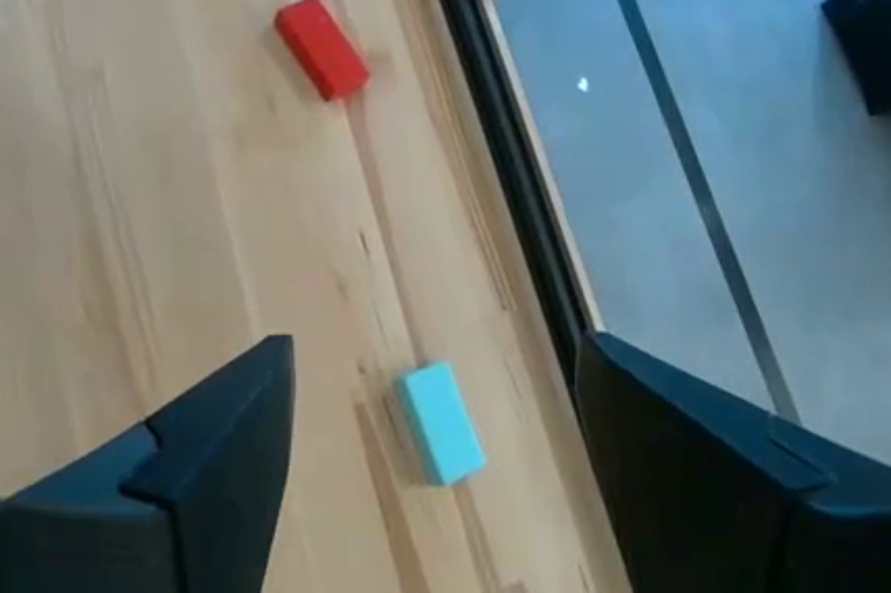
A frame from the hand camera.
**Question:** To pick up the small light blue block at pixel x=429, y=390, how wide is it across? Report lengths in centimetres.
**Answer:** The small light blue block at pixel x=429, y=390: about 3.1 cm.

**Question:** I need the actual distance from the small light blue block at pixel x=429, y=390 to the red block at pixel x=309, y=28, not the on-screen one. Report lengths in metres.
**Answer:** ~0.224 m

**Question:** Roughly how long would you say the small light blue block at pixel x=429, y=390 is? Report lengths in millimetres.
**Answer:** I'd guess 60 mm.

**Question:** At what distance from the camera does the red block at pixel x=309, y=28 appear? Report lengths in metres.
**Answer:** It's roughly 0.406 m from the lens.

